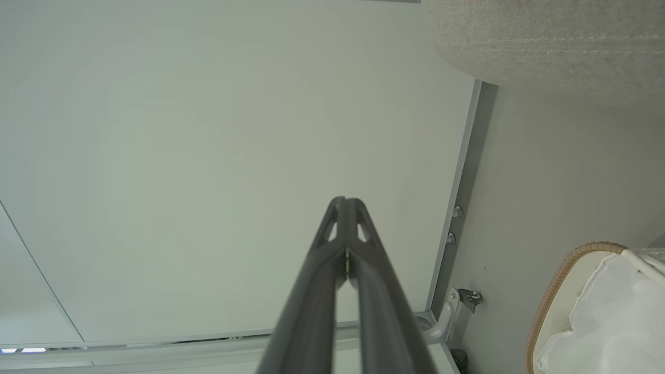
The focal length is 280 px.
Between the grey cushion near (542, 35) and the spot at (314, 212), how much farther out is the latter in centimetres? Leave out the unit.
Answer: 61.5
Between the spot at (142, 10) and the spot at (110, 344), how much farther out is the latter in centimetres? Leave out the unit.
Answer: 36.5
Between the spot at (280, 168) and the spot at (459, 199), how much farther out is the latter in centimetres? Leave out the unit.
Answer: 17.5
